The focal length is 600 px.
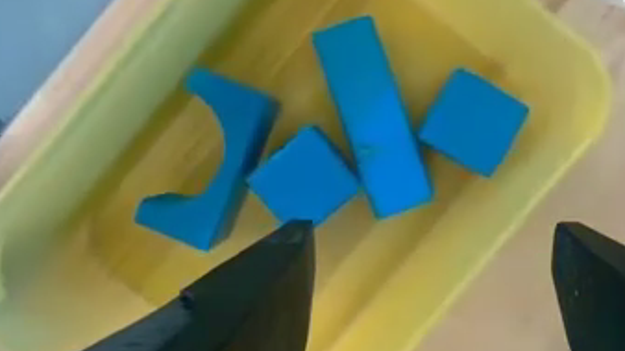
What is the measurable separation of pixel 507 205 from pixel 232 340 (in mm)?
142

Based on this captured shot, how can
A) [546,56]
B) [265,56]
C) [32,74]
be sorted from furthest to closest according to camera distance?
[32,74] → [265,56] → [546,56]

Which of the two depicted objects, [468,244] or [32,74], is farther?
[32,74]

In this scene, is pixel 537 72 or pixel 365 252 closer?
pixel 537 72

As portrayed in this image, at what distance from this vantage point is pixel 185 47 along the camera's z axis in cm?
21.7

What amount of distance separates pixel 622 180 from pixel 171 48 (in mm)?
180

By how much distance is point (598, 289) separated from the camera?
8.6 cm

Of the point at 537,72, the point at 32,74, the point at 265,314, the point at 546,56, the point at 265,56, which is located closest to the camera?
the point at 265,314

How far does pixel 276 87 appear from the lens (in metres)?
0.25

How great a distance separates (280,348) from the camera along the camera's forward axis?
83 millimetres

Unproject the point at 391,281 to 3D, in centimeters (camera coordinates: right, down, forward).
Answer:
(3.2, 4.3, 24.4)

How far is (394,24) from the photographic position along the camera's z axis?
238mm

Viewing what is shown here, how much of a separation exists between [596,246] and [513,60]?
15.4 cm

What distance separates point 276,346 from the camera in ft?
0.27

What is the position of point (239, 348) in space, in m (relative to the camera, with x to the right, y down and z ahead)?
(-0.008, 0.019, 0.067)

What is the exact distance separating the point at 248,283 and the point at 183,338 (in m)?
0.01

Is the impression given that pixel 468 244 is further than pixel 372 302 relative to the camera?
No

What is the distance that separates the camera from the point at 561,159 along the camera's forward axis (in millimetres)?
174

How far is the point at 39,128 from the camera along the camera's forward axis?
0.845ft

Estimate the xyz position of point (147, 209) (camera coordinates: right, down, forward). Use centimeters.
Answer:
(-5.9, 1.2, 22.6)

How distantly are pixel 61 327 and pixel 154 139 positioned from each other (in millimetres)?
77

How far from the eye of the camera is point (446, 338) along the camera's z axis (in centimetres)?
24.3

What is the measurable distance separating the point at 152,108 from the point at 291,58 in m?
0.06
